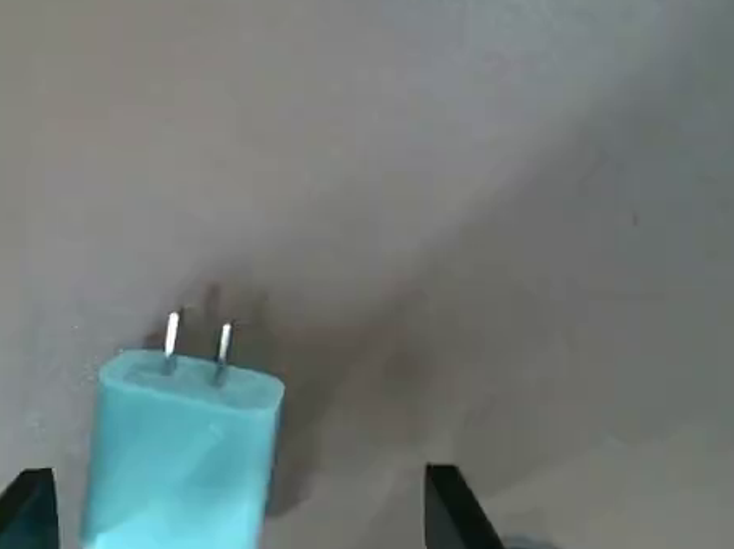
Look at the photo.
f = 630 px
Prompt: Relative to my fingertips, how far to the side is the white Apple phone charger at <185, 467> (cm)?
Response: Left by 1.2 cm.

